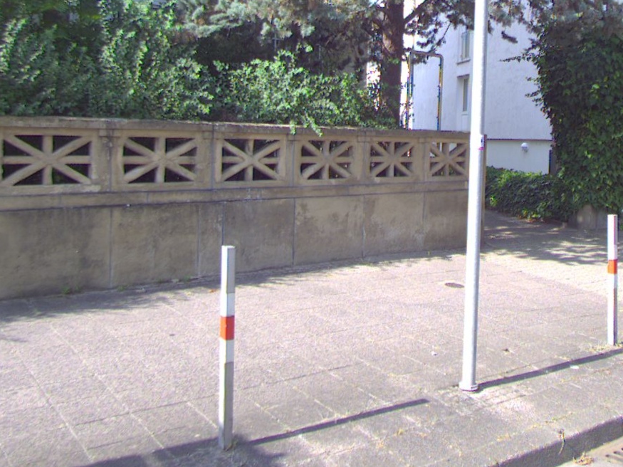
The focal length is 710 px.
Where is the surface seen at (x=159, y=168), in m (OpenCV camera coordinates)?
(-1.44, -0.61, 6.90)

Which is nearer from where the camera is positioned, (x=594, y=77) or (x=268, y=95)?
(x=268, y=95)

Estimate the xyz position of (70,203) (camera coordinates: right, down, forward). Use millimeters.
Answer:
(-1910, -244, 5856)

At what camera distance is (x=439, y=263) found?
7.60 m

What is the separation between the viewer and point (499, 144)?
24.1 metres

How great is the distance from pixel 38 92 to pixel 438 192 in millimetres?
4544

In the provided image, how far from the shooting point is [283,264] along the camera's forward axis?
7.11 metres

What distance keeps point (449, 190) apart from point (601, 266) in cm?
193

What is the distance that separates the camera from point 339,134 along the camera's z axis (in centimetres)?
738

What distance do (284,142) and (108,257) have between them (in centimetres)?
199

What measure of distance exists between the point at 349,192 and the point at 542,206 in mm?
5246

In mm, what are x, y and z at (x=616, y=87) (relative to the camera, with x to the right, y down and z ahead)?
(4379, -1992, 9657)

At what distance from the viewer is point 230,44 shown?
9058 mm

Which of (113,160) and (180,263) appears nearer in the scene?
(113,160)

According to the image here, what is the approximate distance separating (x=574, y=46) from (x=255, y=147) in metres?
5.55

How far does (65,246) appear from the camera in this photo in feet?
19.2

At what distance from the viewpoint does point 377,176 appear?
7768 millimetres

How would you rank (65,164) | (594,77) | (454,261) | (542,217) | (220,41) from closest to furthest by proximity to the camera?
(65,164) → (454,261) → (220,41) → (594,77) → (542,217)

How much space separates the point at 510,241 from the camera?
9.18m

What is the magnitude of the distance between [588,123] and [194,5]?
19.4 feet

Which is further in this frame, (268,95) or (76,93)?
(268,95)

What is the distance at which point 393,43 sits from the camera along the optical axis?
8.87 metres

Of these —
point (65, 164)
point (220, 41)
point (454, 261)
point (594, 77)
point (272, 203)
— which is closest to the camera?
point (65, 164)
